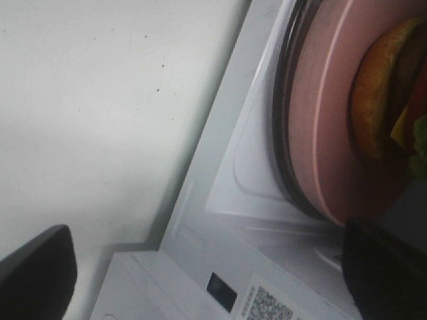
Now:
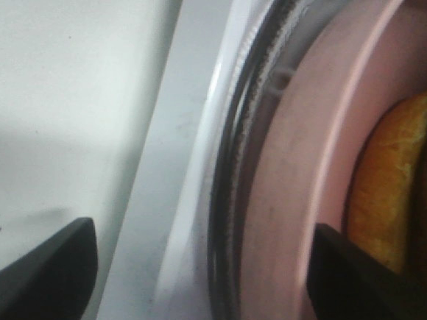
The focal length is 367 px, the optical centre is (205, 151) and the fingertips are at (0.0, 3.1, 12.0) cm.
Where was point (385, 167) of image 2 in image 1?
[378, 56]
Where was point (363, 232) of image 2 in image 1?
[360, 96]
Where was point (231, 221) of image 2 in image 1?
[289, 65]
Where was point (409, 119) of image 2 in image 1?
[397, 30]
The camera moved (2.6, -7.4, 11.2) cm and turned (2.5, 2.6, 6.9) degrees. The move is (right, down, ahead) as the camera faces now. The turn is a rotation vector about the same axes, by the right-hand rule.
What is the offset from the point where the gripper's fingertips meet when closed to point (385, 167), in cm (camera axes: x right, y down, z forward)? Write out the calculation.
Match in image 1: (378, 56)
Lens distortion: small
With the camera's turn undone = (378, 56) rotated by (-2.5, -2.6, -6.9) degrees = (345, 56)
Disparity in y = 56 - 167 = -111 px
Pixels from centre = 56 - 151 = -95 px
Depth = (focal length * move down - pixels from centre * move ahead) / disparity = (367 * (-7.4) - (-95) * 11.2) / (-111) = (-2715.8 - (-1064)) / (-111) = -1651.8 / (-111) = 14.9 cm
Right of the camera = (x - centre x) * depth / focal length = (385 - 205) * 14.9 / 367 = 7.3 cm
Down from the camera = (y - centre y) * depth / focal length = (167 - 151) * 14.9 / 367 = 0.6 cm
Offset = (right, down, depth) - fingertips = (7.3, 0.6, 14.9) - (0.0, 3.1, 12.0) = (7.3, -2.5, 2.9) cm
Between the fingers? no
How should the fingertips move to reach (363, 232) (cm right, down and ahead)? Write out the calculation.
Match in image 1: (360, 96)
Lens distortion: small
With the camera's turn undone = (360, 96) rotated by (-2.5, -2.6, -6.9) degrees = (333, 96)
Disparity in y = 96 - 232 = -136 px
Pixels from centre = 96 - 151 = -55 px
Depth = (focal length * move down - pixels from centre * move ahead) / disparity = (367 * (-7.4) - (-55) * 11.2) / (-136) = (-2715.8 - (-616)) / (-136) = -2099.8 / (-136) = 15.4 cm
Right of the camera = (x - centre x) * depth / focal length = (363 - 205) * 15.4 / 367 = 6.6 cm
Down from the camera = (y - centre y) * depth / focal length = (232 - 151) * 15.4 / 367 = 3.4 cm
Offset = (right, down, depth) - fingertips = (6.6, 3.4, 15.4) - (0.0, 3.1, 12.0) = (6.6, 0.3, 3.4) cm
Between the fingers? no
